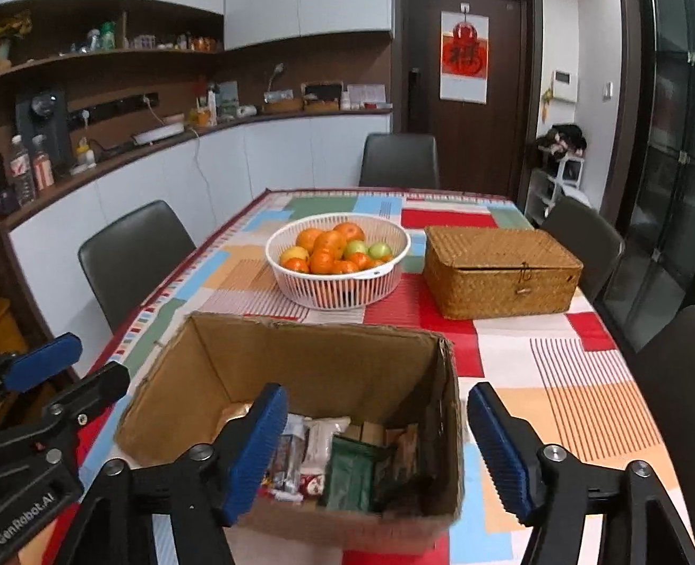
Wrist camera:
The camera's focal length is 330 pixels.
1. I'm trying to figure out if the point at [378, 465] or the point at [172, 180] is closer to the camera. Which?
point at [378, 465]
2. Can you tell how far the point at [448, 202] is from the camera (centimetres)? Round it.
97
3. What's the distance to the point at [423, 279] from the camera position (centimetres)? Round it.
59
4. The point at [371, 286] or the point at [476, 179], which one's closer?
point at [371, 286]
5. How long would a straight line from the point at [378, 465] to the point at [312, 413] be (centimetres)? Round it.
9
6. Is it more than 71 cm from the camera to the point at [312, 413]? Write 1 for yes and 0 for no.
0
